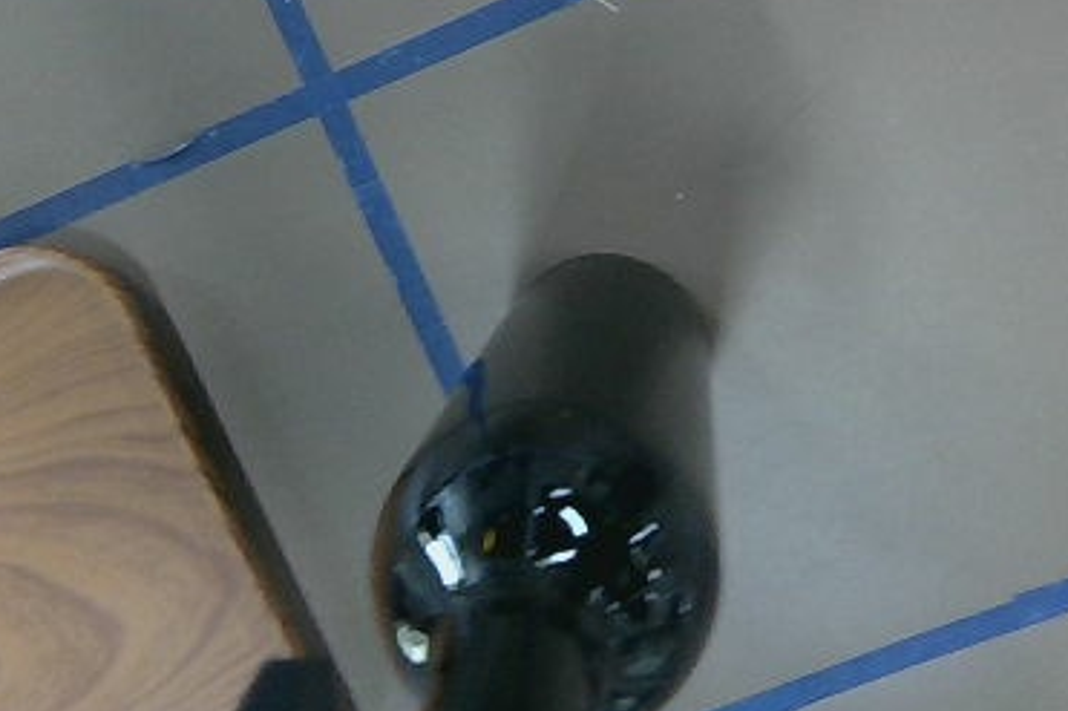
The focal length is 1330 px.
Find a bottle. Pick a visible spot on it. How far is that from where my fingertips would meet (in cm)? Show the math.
Where the fingertips would meet: pixel (734, 678), depth ≈ 16.0 cm
Bottle: pixel (548, 533), depth ≈ 25.2 cm
Ahead = object depth − fingertip depth = 25.2 − 16.0 = 9.2 cm
Right of the fingertips ≈ -2.9 cm
Down from the fingertips ≈ 0.7 cm
Total distance = √(ahead² + right² + down²) = √(9.2² + (-2.9)² + 0.7²) = 9.7 cm
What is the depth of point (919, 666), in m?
0.433
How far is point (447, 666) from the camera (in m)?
0.233
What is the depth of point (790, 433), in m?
0.421
